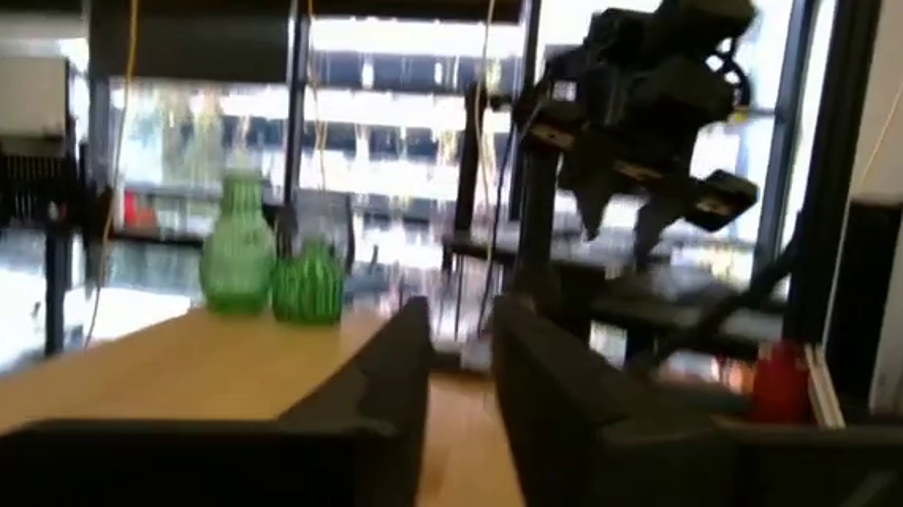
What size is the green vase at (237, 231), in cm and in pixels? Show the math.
True size ≈ 13.5 cm
Opposite edges: (237, 171), (237, 314)
Size in the image = 314 - 171 = 143 px
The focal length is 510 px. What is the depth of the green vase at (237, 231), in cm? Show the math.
Distance from the camera = focal length × true size / size in the image = 510 × 13.5 / 143 = 48.1 cm
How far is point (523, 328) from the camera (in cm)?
8.8
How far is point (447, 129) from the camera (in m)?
3.150
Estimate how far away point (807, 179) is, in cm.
64.7
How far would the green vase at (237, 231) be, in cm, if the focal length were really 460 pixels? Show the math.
Distance from the camera = focal length × true size / size in the image = 460 × 13.5 / 143 = 43.4 cm
